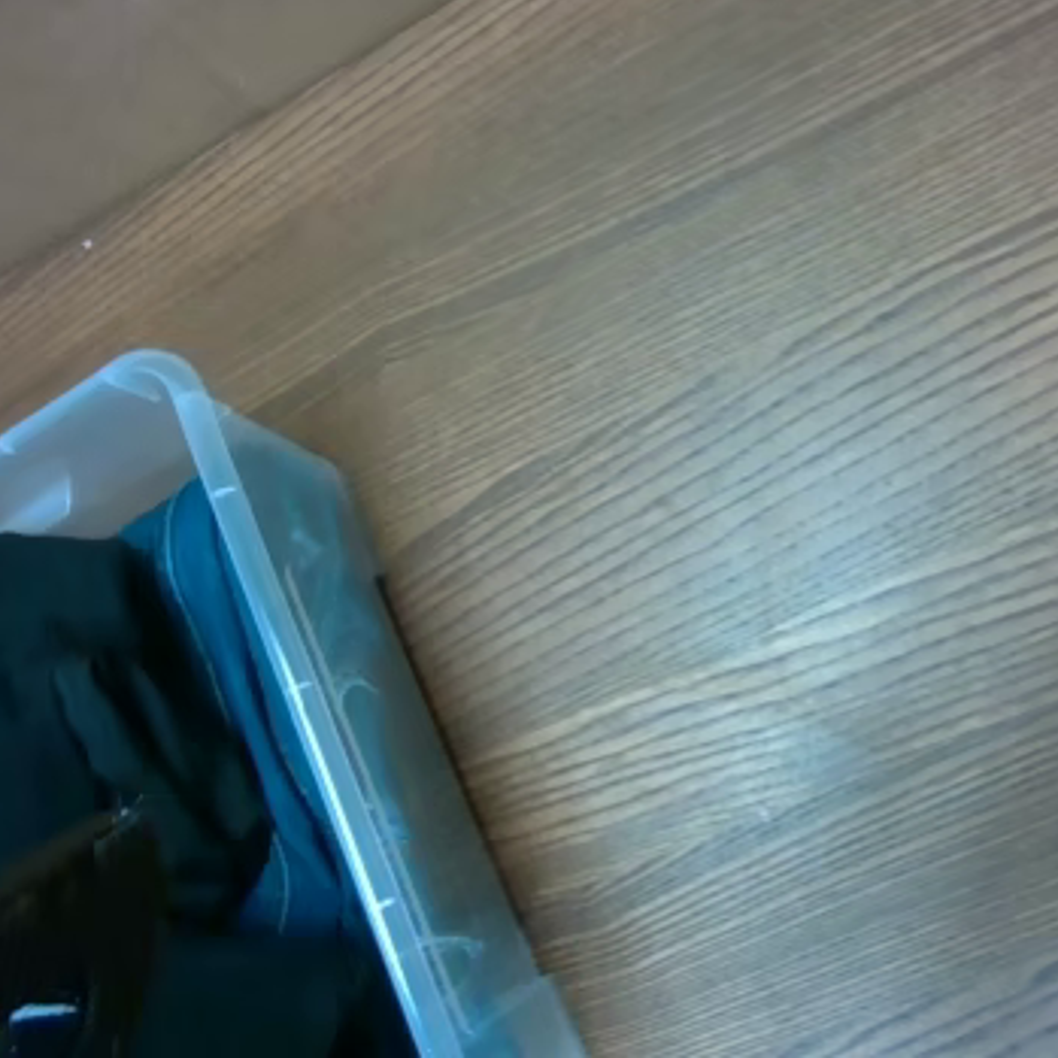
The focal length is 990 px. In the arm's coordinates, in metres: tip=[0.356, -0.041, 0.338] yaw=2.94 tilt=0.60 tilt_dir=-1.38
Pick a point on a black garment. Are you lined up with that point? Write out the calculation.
Black garment: pixel (65, 726)
Going straight down, the gripper lands at: (825, 682)
Offset right in the picture ≈ -0.297 m
Offset up in the picture ≈ -0.018 m
Picture right, in the arm's axes = (cos(yaw), sin(yaw)) = (cos(2.94), sin(2.94)) = (-0.980, 0.200)
Picture up, in the arm's axes = (-sin(yaw), cos(yaw)) = (-0.200, -0.980)
Move = offset right × picture right + offset up × picture up = -0.297 × (-0.980, 0.200) + (-0.018) × (-0.200, -0.980) = (0.295, -0.042) m
New position = tip + move = (0.356, -0.041) + (0.295, -0.042) = (0.651, -0.083) m
Distance to move = √(0.295² + (-0.042)²) = 0.298 m
Lined up (within 0.02 m)? 0.298 ≥ 0.02, so no
